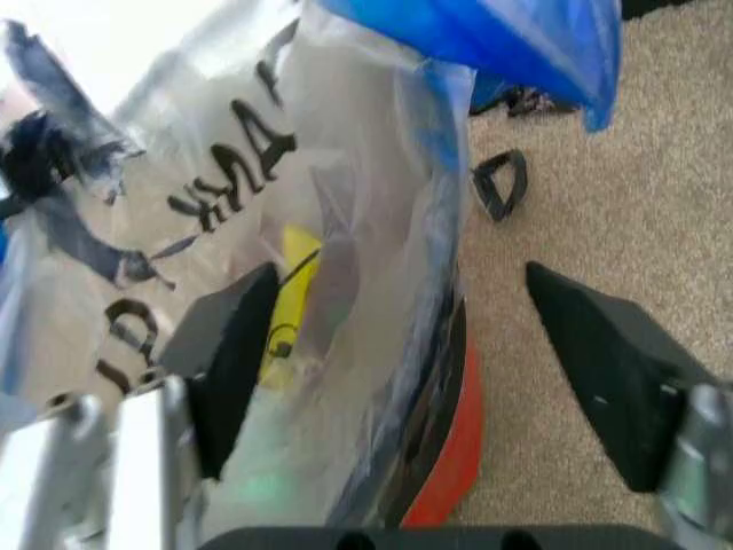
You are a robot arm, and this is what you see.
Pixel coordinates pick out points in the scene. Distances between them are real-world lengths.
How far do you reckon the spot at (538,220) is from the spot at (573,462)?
6.8 inches

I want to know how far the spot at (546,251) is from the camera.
14.1 inches

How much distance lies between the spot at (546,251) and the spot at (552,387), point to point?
3.8 inches

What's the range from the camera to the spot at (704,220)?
11.9 inches

